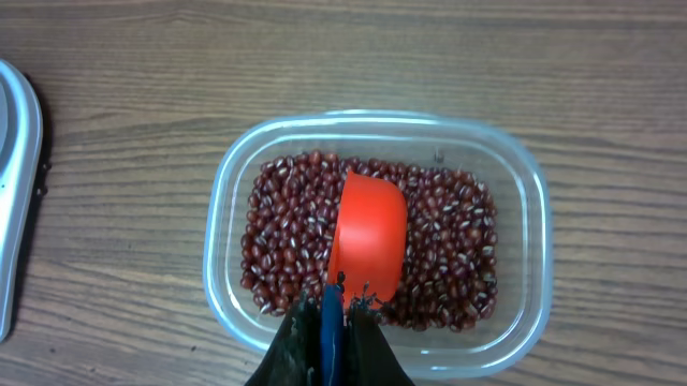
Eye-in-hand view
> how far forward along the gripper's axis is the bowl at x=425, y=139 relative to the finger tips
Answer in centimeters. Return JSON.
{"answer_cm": 9.3}
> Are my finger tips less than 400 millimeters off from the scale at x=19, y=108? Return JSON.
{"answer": true}
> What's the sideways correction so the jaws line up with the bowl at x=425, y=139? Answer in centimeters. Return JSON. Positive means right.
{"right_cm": 4.1}
